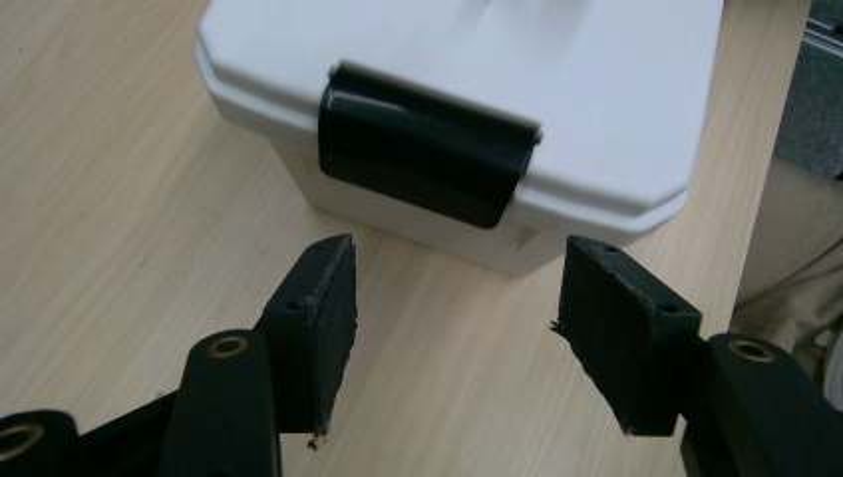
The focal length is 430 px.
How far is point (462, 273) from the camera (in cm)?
27.3
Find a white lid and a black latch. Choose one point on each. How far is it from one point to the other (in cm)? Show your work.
White lid: pixel (595, 66), depth ≈ 14.5 cm
Black latch: pixel (438, 154), depth ≈ 13.4 cm
Difference across the image ≈ 6.2 cm
Depth difference = 14.5 − 13.4 = 1.1 cm
Distance = √(difference across the image² + depth difference²) = √(6.2² + 1.1²) = 6.3 cm
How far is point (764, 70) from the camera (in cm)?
33.1
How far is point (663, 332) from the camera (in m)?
0.070
